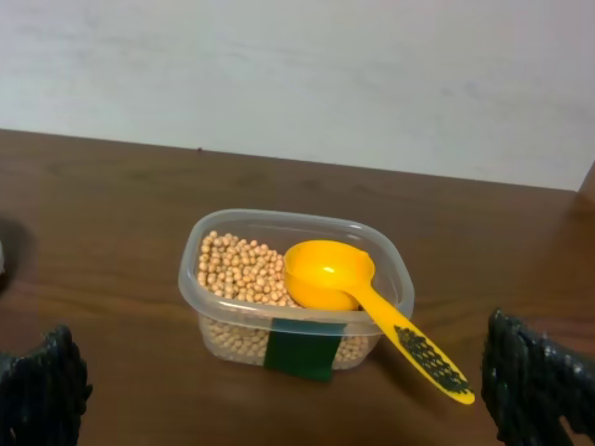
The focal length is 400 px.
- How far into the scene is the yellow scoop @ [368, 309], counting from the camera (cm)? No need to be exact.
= 25
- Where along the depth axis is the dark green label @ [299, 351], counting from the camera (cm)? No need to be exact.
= 27
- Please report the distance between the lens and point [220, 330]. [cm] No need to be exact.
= 26
